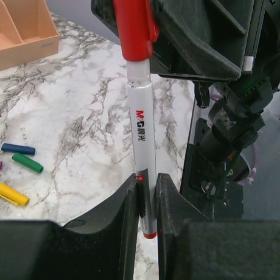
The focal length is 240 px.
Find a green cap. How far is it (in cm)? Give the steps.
Position in the image: (27, 162)
Edges: (13, 155), (42, 170)
Apparent span = sqrt((42 - 13)^2 + (170 - 155)^2) = 33 px
Physical span: about 4.4 cm
Depth = focal length * physical span / apparent span = 240 * 4.4 / 33 = 32.0 cm
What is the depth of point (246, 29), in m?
0.126
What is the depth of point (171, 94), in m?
0.583
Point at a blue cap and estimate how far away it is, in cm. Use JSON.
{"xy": [19, 148], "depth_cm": 33.6}
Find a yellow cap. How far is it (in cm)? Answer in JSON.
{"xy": [12, 193], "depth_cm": 29.4}
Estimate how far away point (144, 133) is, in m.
0.101
